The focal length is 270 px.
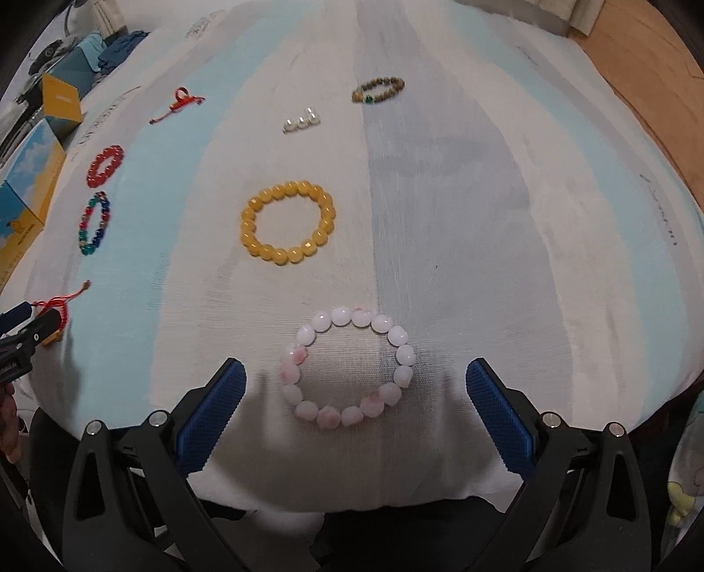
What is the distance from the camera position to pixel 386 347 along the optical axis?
0.498 feet

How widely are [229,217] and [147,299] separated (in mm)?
88

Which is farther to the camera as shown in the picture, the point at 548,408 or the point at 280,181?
the point at 280,181

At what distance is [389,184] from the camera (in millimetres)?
192

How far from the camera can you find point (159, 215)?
178 millimetres

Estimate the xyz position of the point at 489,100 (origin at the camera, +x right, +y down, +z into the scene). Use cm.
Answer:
(17.0, -24.4, 26.3)

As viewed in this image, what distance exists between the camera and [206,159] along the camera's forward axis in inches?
7.84

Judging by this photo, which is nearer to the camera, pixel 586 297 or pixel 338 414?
pixel 338 414

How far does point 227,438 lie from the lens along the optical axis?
0.416 feet

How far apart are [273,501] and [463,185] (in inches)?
10.27

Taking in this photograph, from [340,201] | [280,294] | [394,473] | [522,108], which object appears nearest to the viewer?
[394,473]

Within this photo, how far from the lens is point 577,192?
0.21 meters

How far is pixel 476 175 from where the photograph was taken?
0.663 ft

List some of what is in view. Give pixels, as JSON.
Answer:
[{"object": "pale pink round-bead bracelet", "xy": [348, 368]}]

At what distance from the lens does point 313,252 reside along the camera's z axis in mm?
170

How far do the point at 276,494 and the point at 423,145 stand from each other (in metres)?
0.28

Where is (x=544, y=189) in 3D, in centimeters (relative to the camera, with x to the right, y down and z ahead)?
(18.0, -9.4, 20.5)

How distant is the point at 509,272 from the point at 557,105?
1.376 ft
